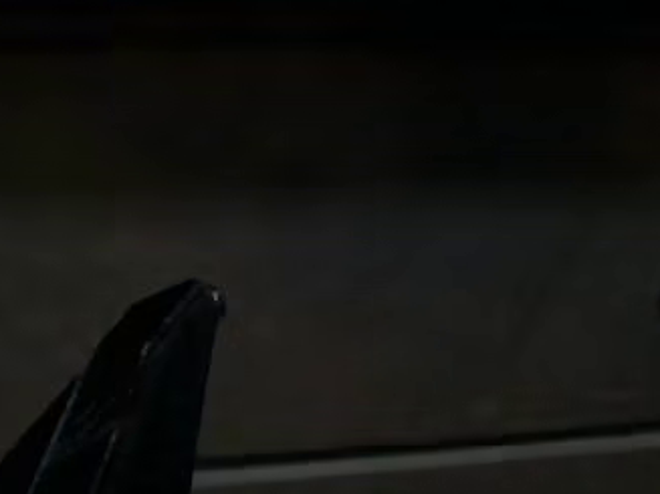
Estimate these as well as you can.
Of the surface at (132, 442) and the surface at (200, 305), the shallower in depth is the surface at (132, 442).
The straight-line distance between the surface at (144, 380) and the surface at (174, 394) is 6 millimetres.
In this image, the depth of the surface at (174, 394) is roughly 91 millimetres.
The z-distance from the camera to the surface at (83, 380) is 87 millimetres.
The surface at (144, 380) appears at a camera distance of 85 millimetres.
